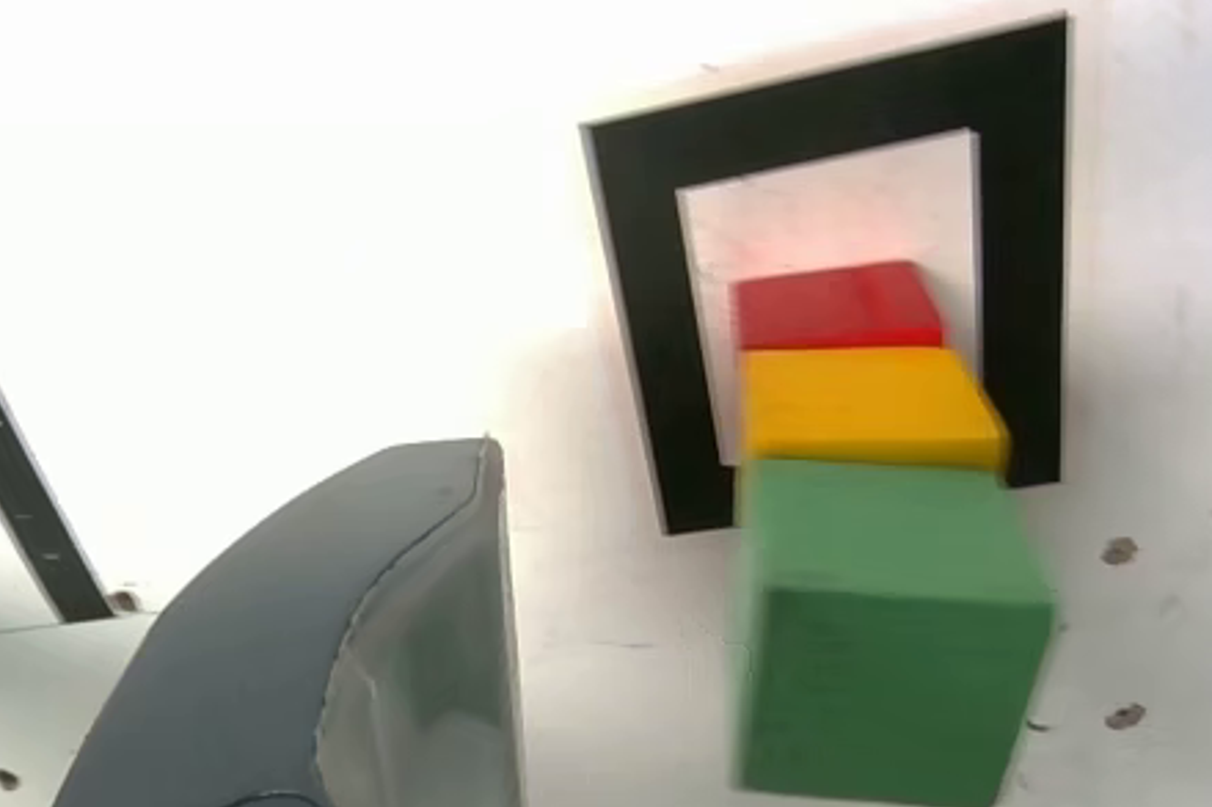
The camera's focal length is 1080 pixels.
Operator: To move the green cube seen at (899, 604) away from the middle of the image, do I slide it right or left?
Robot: right
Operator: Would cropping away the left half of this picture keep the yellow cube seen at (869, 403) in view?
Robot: yes
